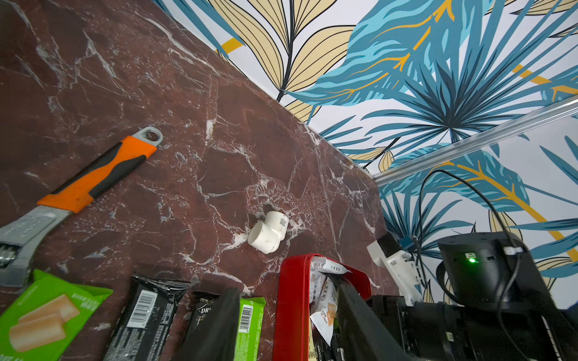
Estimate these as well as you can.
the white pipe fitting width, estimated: 4.5 cm
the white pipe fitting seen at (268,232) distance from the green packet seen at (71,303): 19.3 cm
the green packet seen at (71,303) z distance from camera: 15.7 cm
